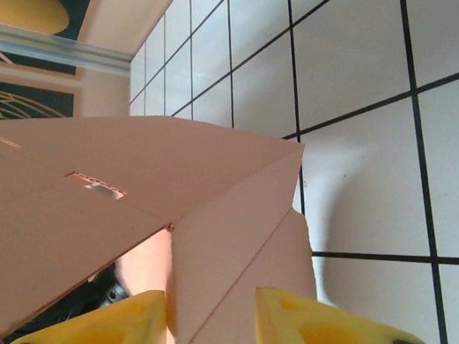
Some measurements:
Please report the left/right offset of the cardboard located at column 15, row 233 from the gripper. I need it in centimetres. 4.6 cm to the left.
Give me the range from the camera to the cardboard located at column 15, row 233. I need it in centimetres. 8.1 cm.
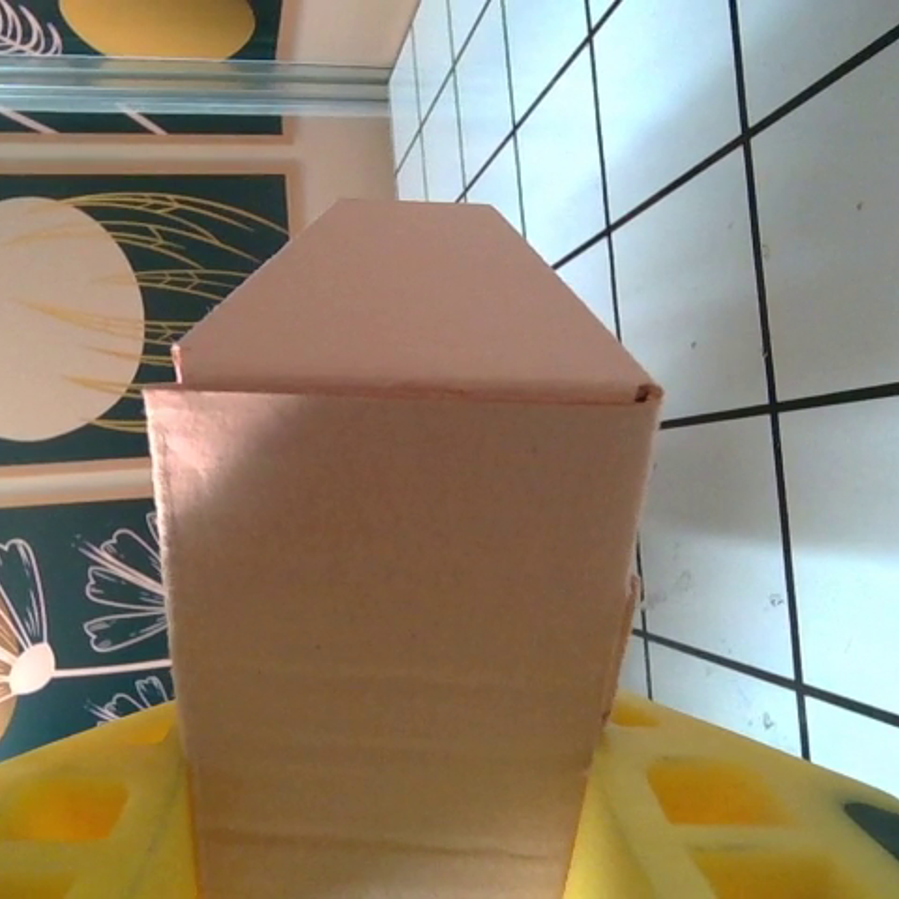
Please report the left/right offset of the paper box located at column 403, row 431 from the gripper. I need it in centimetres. 0.1 cm to the right.
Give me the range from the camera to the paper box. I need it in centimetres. 5.7 cm.
